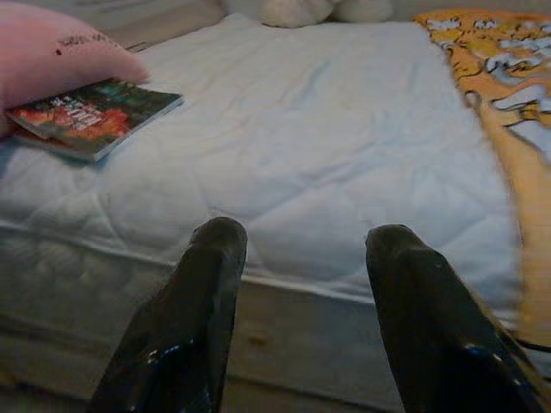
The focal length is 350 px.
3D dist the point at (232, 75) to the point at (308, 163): 37.8 cm
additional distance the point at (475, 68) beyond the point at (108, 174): 23.5 cm
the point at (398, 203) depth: 36.4 cm
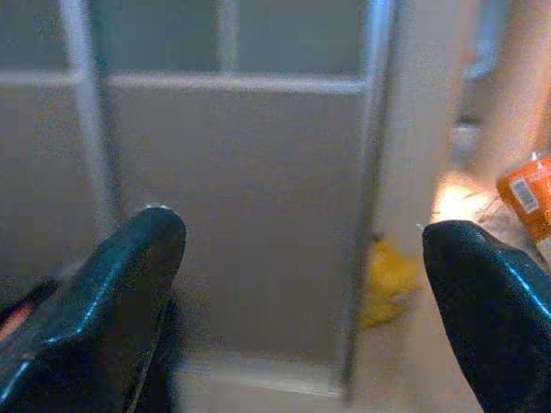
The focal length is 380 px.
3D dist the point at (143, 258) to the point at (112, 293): 1.2 cm
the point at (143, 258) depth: 7.5 cm
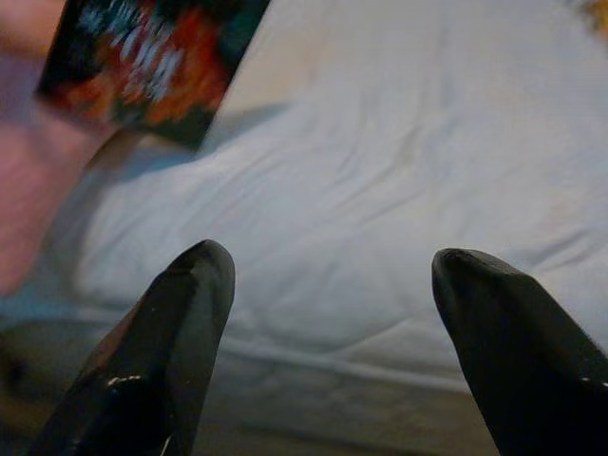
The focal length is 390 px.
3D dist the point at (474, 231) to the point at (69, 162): 35.4 cm
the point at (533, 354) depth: 6.4 cm
